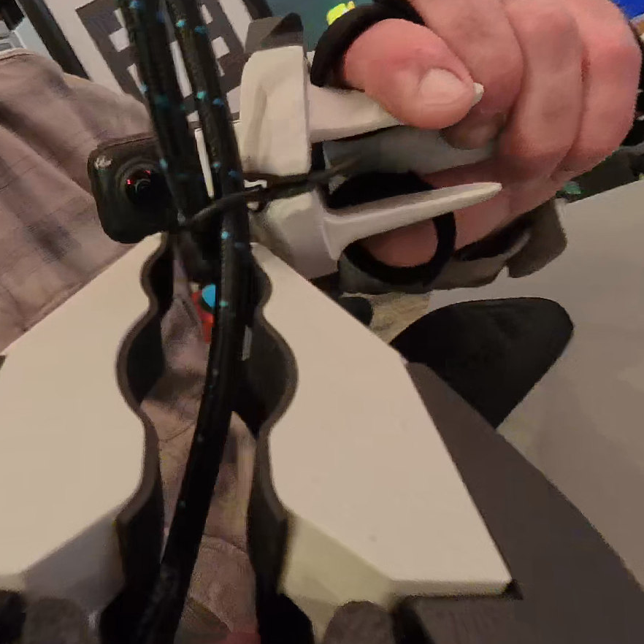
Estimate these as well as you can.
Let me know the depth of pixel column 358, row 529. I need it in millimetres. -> 72 millimetres.
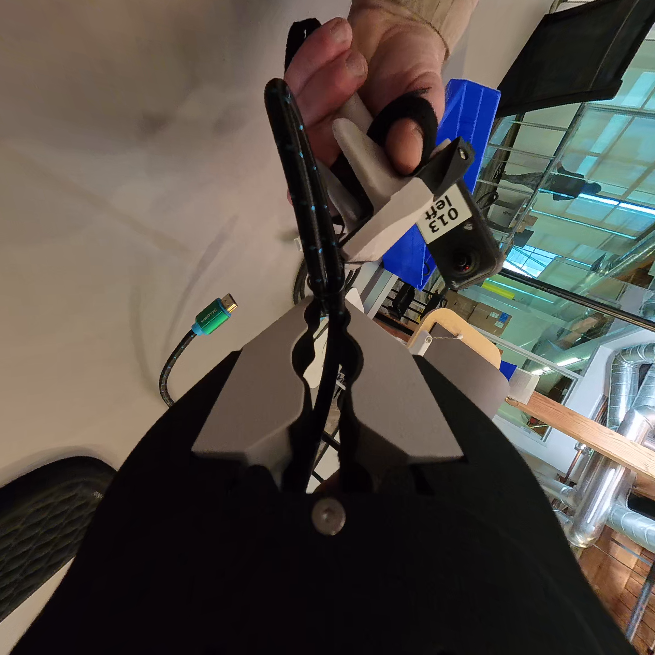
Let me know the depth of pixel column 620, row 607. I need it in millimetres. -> 2717 millimetres.
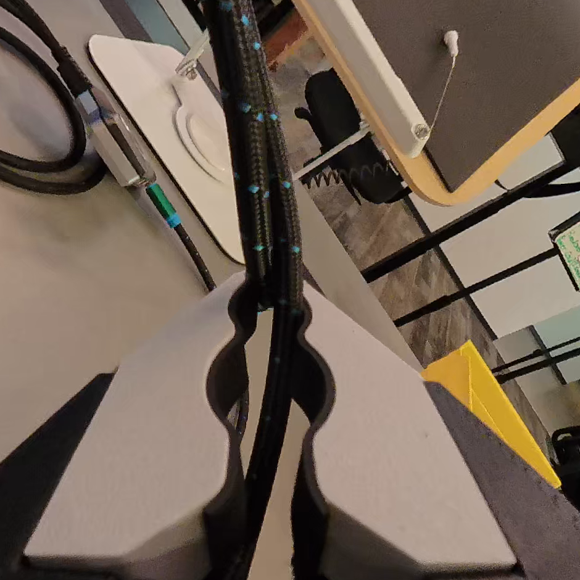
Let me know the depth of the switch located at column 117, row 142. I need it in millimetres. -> 292 millimetres.
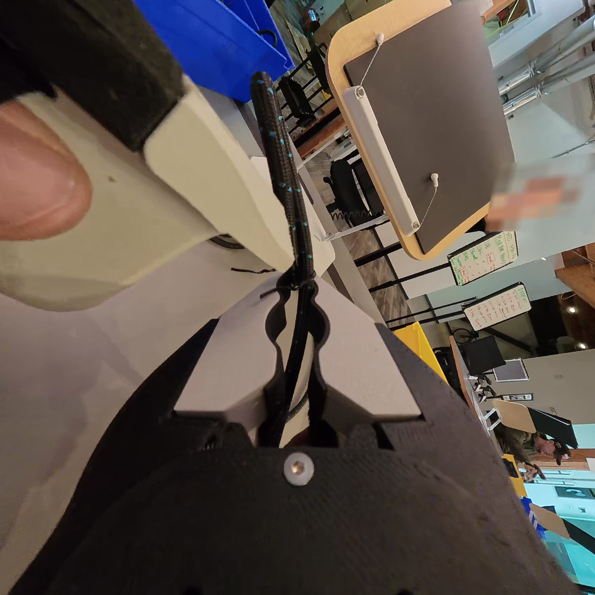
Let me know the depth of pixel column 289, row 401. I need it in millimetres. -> 111 millimetres.
